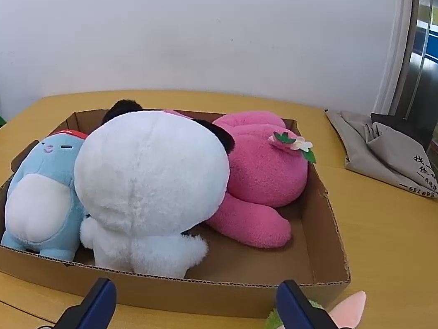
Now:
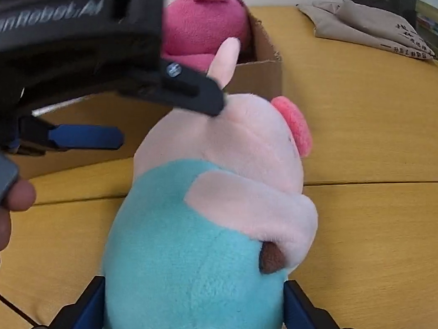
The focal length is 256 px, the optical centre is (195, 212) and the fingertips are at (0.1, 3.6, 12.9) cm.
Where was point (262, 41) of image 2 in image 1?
[326, 221]
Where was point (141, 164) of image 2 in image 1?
out of view
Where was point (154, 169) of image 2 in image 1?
out of view
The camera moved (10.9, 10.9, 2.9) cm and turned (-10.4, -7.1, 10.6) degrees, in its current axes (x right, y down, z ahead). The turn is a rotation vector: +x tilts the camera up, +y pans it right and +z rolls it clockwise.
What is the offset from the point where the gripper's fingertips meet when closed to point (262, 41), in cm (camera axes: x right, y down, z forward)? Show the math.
Same point in image 1: (326, 221)
Lens distortion: significant, but it mostly cancels in the depth
Without the rotation = (326, 221) rotated by (10.4, 7.1, -10.6) degrees = (367, 143)
Disparity in x = 367 - 262 = 105 px
Pixels from centre = 367 - 195 = 172 px
Depth = (focal length · move right - pixels from centre · move ahead) / disparity = (256 · 10.9 - 172 · 2.9) / 105 = (2790.4 - 498.8) / 105 = 2291.6 / 105 = 21.8 cm
Right of the camera ≈ 7.1 cm
Down from the camera ≈ -18.0 cm
Offset = (right, down, depth) - fingertips = (7.1, -18.0, 21.8) - (0.1, 3.6, 12.9) = (7.0, -21.6, 8.9) cm
If I closed now, would that point be between the fingertips? no
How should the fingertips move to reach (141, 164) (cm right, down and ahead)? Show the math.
Same point in image 1: out of view, so can't triangulate
Estimated depth ≈ 12.5 cm
Right of the camera = (x - centre x) · depth / focal length = (141 - 195) · 12.5 / 256 = -2.6 cm
Down from the camera = (y - centre y) · depth / focal length = (164 - 212) · 12.5 / 256 = -2.3 cm
Offset = (right, down, depth) - fingertips = (-2.6, -2.3, 12.5) - (0.1, 3.6, 12.9) = (-2.7, -5.9, -0.4) cm
If I closed now, would that point be between the fingertips? no
